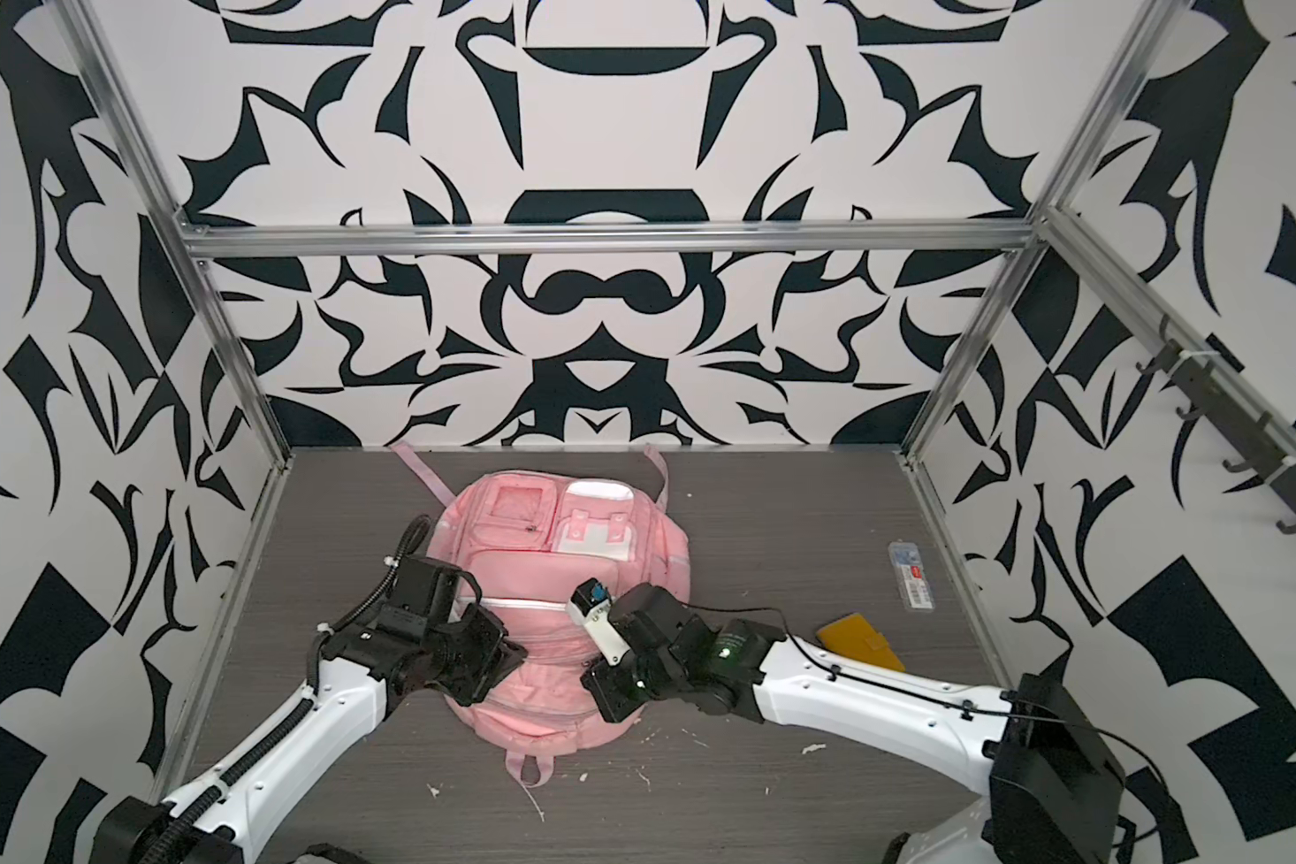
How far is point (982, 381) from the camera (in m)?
1.104
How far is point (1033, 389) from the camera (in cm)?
98.0
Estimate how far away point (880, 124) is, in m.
0.861
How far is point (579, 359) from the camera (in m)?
1.155
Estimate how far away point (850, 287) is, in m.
1.039
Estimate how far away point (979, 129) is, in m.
0.869
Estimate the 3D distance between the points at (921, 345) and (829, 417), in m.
0.191
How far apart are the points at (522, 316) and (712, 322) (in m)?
0.314
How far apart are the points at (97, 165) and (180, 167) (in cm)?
10.2
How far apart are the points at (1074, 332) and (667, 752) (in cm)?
78.4
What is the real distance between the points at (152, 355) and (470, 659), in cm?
63.0
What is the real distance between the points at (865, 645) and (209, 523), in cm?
99.4
